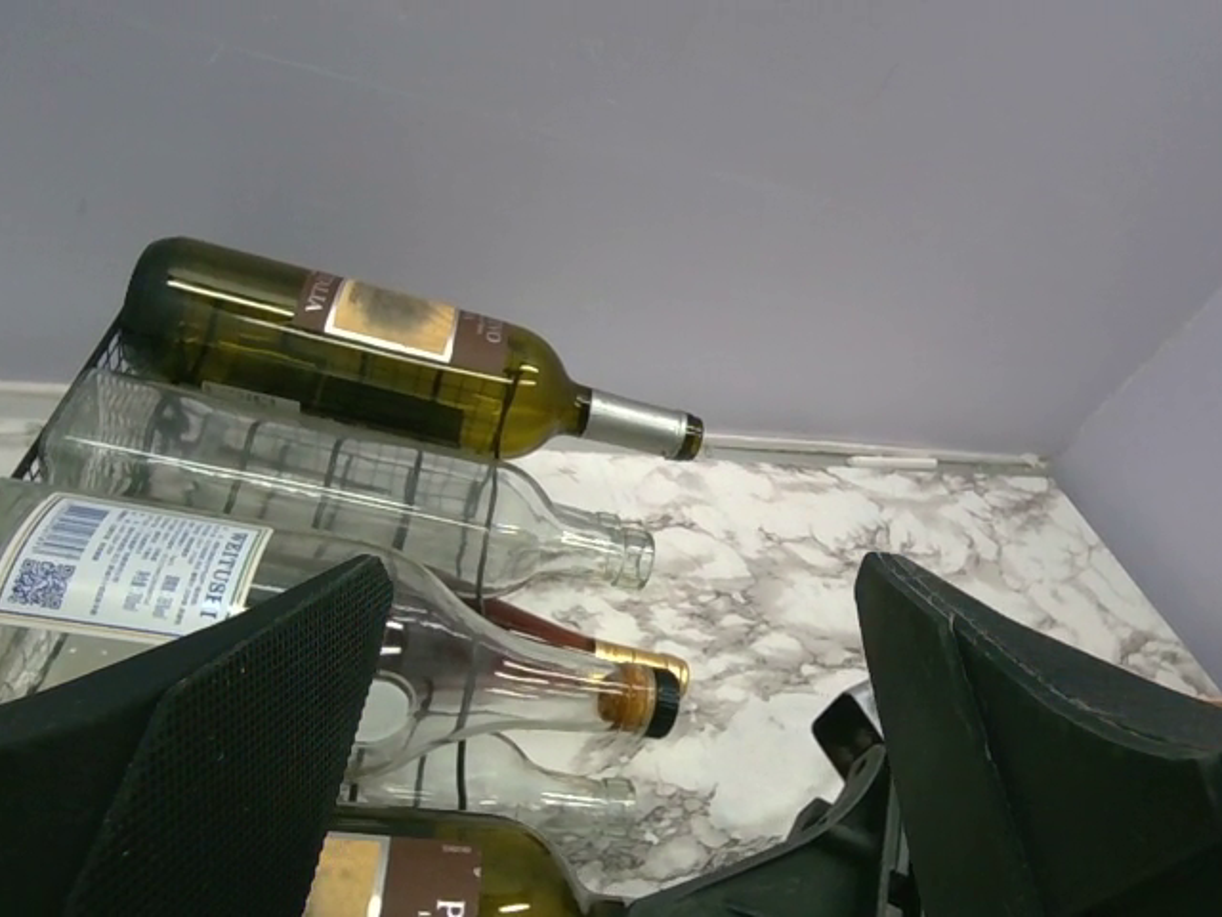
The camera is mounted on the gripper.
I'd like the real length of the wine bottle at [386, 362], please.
Approximately 292 mm.
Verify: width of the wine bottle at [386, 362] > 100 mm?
No.
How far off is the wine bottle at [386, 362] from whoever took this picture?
Approximately 403 mm.
